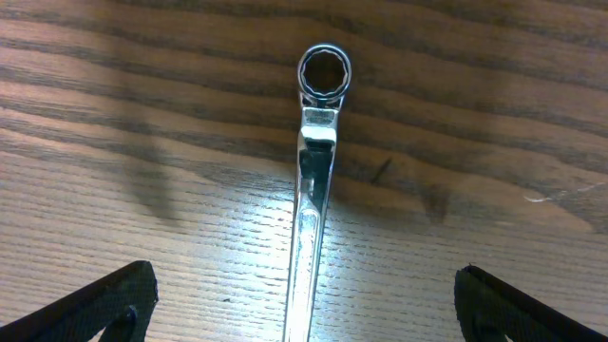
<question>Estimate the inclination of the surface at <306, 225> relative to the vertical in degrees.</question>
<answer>Approximately 83 deg.</answer>
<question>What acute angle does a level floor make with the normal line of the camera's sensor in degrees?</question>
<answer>Approximately 71 deg.</answer>
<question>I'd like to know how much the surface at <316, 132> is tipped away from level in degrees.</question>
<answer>Approximately 18 deg.</answer>
